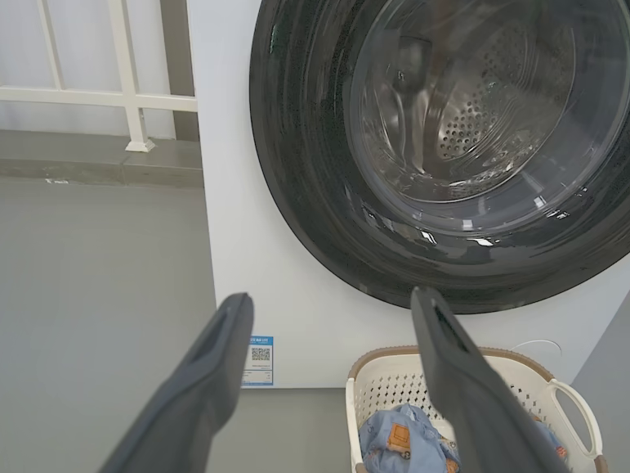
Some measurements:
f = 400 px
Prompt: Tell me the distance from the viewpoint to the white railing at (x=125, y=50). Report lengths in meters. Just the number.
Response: 1.092

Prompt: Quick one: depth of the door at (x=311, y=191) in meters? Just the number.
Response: 0.415

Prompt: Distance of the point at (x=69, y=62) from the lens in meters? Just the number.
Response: 1.149

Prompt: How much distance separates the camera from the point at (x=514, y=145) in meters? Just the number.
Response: 0.459

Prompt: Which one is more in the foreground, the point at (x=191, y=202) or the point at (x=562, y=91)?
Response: point at (x=562, y=91)

